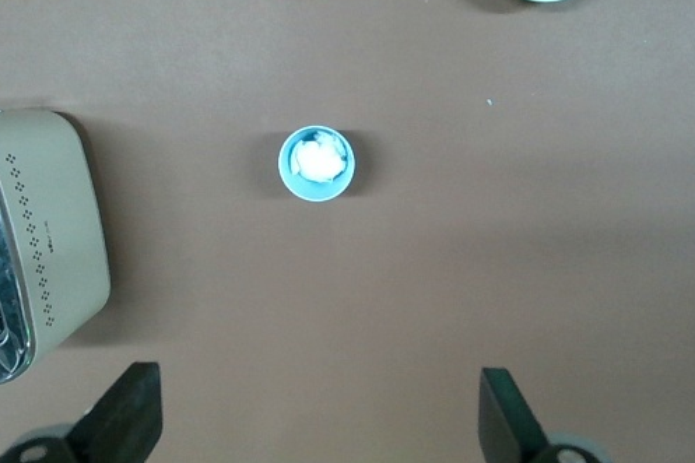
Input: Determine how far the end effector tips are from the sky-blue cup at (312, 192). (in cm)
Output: 42.7cm
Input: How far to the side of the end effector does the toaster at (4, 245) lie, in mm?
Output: left by 299mm
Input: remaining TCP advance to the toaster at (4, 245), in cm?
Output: 30.8cm
